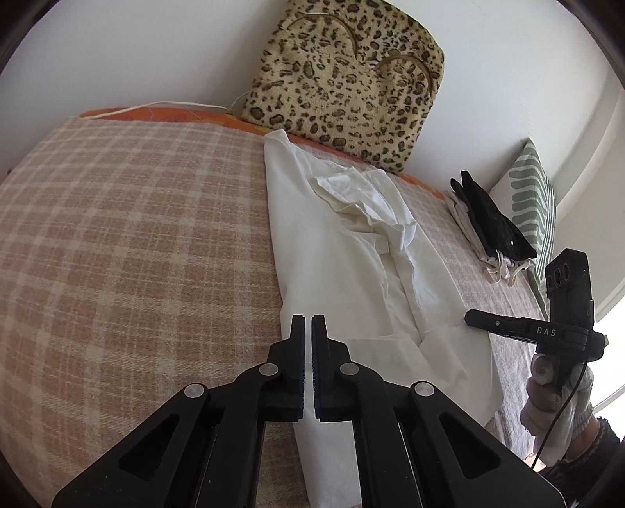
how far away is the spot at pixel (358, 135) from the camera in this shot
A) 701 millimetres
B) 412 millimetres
B)

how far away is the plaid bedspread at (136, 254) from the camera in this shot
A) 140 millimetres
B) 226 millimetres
A)

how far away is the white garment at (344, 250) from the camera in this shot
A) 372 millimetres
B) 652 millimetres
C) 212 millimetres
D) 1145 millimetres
C)

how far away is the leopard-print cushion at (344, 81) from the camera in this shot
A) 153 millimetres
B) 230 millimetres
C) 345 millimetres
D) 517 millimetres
C)

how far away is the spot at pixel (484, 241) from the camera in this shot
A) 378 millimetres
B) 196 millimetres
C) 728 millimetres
A)

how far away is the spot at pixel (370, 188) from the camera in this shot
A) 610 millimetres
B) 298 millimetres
B)

